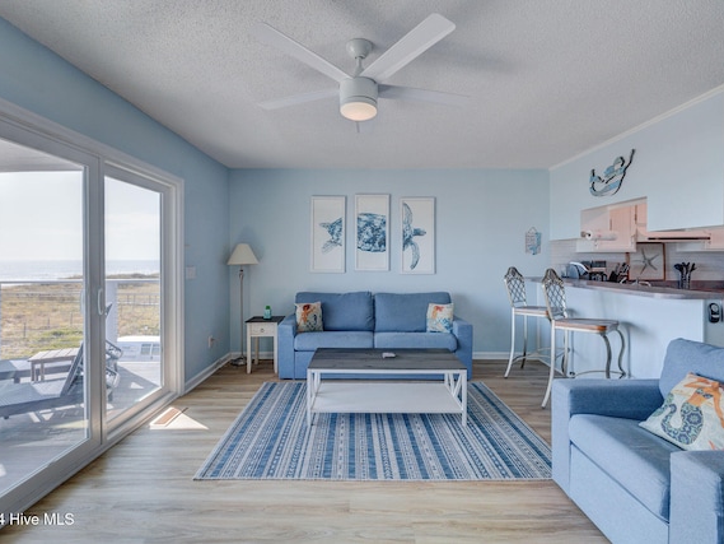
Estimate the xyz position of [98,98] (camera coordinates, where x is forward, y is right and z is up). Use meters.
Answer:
(2.47, -1.73, 1.14)

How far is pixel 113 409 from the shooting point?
2.75 meters

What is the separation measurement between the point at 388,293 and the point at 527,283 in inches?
73.3

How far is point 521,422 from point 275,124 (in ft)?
10.5

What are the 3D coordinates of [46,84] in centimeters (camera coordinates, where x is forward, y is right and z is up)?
(207, -174, 103)

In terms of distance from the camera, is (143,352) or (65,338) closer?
(65,338)

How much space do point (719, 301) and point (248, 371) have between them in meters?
4.15

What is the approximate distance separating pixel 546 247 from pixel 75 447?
5.05 m

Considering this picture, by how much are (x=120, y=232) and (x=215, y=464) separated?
5.93 feet

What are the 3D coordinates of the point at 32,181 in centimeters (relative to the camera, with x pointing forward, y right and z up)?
(208, -182, 50)

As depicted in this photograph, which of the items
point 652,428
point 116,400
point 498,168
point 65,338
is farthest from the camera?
point 498,168

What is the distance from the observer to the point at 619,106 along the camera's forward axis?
9.23 ft

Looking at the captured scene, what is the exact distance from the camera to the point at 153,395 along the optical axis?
3237mm

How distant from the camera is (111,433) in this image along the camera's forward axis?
2.63 metres

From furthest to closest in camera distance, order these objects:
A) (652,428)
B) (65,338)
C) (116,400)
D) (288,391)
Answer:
(288,391) → (116,400) → (65,338) → (652,428)

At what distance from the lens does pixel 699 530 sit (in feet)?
3.94

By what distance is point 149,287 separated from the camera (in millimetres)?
3228

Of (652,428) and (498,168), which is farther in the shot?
(498,168)

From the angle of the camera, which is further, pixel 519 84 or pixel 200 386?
pixel 200 386

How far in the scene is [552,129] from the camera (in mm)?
3319

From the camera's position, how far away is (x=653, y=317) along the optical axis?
2.87 m

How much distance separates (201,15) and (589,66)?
86.2 inches

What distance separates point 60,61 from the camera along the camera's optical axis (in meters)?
2.17
